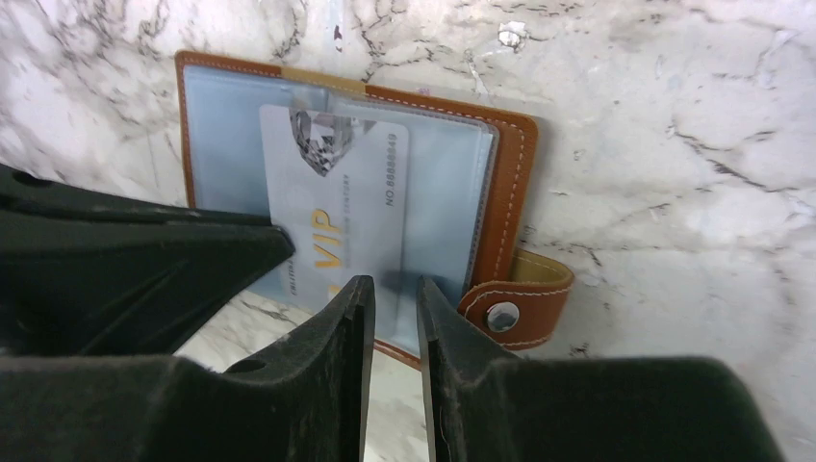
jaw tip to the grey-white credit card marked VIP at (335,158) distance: 0.050 meters.
